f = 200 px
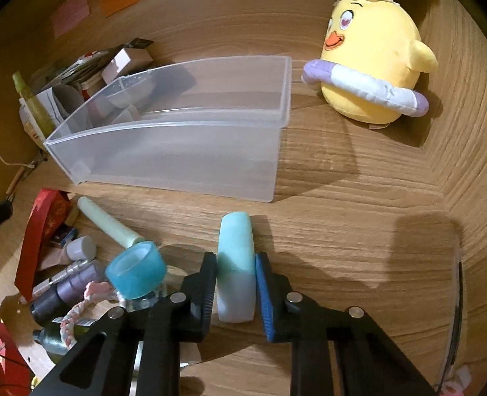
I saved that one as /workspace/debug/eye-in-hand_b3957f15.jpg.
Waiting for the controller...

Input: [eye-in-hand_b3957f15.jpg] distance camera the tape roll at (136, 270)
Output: 3.9 inches
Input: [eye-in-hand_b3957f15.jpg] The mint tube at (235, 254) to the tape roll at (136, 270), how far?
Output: 2.3 inches
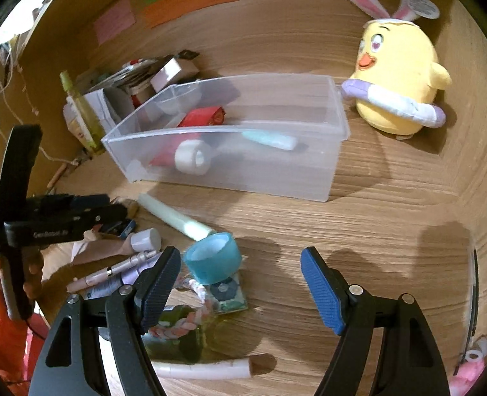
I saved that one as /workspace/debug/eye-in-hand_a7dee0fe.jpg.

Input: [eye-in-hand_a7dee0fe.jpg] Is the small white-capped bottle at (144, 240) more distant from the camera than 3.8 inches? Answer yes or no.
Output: yes
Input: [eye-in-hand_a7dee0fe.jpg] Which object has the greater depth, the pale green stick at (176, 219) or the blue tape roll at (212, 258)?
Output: the pale green stick
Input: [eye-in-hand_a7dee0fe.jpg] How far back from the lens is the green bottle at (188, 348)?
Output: 3.3 inches
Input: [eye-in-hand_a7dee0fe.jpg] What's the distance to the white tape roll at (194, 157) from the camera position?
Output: 7.0 inches
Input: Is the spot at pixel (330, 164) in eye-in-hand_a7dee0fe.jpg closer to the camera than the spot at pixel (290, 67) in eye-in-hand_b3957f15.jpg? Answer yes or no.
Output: yes
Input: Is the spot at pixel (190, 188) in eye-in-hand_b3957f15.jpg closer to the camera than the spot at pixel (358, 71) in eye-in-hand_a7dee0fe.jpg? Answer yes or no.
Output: yes
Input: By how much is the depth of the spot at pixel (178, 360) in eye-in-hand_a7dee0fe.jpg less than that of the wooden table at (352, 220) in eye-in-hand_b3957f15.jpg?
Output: 2.5 inches
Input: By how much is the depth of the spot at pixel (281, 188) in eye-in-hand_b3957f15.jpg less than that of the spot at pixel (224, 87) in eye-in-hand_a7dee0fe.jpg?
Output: 3.7 inches
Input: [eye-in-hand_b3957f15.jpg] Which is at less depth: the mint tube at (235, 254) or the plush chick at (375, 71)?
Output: the mint tube
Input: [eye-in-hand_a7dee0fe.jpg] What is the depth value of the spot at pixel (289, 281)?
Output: 5.2 inches
